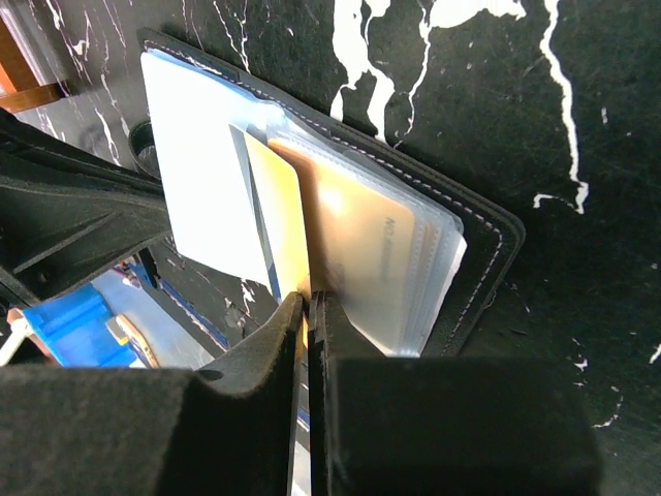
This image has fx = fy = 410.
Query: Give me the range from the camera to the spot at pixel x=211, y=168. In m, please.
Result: 0.161 m
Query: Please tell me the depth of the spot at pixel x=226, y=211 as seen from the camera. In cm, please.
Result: 17.0 cm
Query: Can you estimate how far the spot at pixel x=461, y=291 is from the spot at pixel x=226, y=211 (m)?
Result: 0.103 m
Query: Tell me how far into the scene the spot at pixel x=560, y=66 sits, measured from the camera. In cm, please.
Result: 7.3 cm
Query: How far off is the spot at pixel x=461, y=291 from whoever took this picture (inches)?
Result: 4.4 in
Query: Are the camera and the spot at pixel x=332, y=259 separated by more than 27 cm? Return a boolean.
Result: false
